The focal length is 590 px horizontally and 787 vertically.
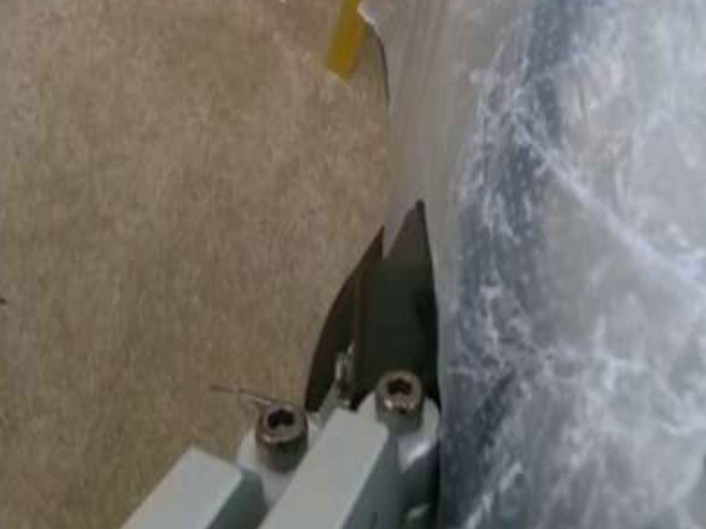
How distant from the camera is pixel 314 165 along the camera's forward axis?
1.616ft

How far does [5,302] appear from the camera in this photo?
37.7 centimetres

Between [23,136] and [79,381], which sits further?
[23,136]

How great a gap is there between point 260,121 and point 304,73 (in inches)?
2.45

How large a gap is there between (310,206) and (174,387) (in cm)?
15.2

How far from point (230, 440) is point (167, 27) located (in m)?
0.270

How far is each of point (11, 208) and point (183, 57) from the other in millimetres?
161

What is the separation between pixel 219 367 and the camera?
402 millimetres

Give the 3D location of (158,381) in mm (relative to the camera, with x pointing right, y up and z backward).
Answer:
(-124, -56, -386)

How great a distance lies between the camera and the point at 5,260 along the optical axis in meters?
0.387

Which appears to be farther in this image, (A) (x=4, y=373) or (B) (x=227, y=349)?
(B) (x=227, y=349)

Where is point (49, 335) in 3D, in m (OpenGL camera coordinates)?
(-0.188, -0.033, -0.377)

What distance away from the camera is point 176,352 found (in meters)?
0.397

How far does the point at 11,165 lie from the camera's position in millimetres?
412

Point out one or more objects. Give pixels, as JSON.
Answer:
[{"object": "crinkled translucent liner", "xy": [580, 299]}]

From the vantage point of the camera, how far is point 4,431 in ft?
1.145

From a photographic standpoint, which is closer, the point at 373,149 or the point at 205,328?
the point at 205,328

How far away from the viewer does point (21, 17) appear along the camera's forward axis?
45.9 cm
